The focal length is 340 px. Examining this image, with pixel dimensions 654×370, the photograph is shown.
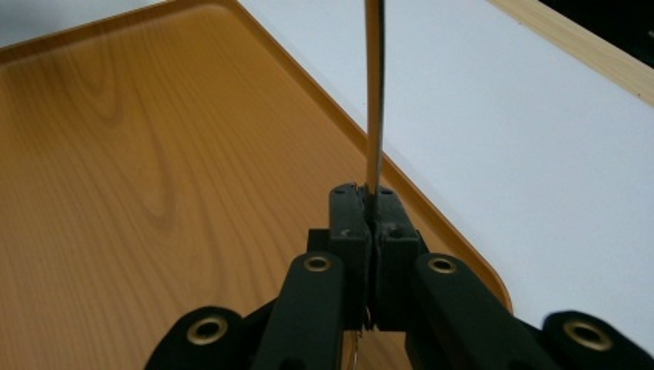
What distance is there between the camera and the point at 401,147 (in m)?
0.26

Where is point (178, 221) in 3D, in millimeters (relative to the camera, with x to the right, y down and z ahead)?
(-93, 23, 210)

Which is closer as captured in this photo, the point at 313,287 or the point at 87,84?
the point at 313,287

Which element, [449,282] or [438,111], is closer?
[449,282]

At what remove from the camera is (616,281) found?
208 mm

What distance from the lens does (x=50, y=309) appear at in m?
0.18

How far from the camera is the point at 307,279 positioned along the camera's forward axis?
0.214ft

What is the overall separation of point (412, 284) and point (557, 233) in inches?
8.17

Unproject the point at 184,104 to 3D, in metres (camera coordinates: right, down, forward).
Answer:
(-0.112, -0.063, 0.262)

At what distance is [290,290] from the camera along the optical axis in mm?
62

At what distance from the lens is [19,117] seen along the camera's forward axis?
247mm

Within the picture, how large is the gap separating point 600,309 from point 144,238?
0.914 ft

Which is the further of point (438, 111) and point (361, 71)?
point (361, 71)

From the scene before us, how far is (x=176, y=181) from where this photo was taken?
226 millimetres

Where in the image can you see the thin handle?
[374,93]

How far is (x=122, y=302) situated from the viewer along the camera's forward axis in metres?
0.18

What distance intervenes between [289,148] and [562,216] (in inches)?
7.74

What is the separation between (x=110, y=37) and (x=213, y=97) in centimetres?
12.7
